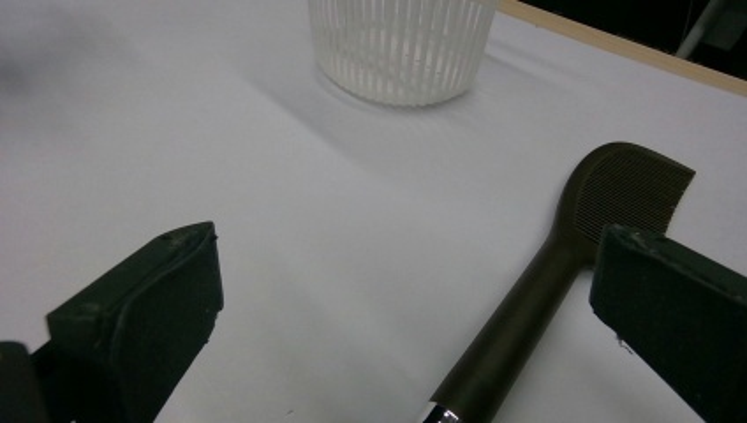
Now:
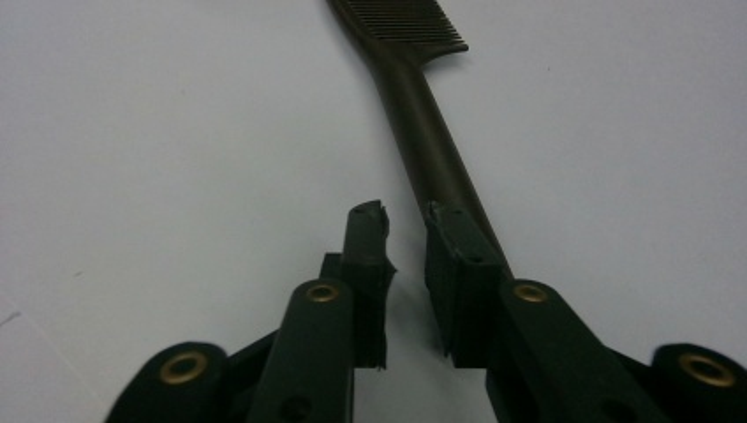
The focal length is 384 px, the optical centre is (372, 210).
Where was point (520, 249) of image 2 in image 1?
out of view
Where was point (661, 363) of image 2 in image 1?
on the gripper
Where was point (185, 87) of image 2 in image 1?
[368, 248]
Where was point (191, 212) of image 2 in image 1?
[379, 367]
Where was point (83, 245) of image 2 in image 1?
[292, 388]
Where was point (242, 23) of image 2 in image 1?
[409, 195]
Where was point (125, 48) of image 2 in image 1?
[320, 211]
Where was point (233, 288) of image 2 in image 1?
out of view
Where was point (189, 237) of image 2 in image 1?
[379, 391]
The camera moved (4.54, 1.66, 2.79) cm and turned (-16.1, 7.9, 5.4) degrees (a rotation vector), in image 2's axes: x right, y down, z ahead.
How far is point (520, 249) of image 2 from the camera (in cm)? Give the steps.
Match in image 1: out of view, so can't triangulate
Depth ≈ 13.0 cm
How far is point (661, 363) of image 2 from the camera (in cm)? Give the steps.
Match in image 1: it moves with the camera, so can't triangulate
Depth ≈ 5.7 cm
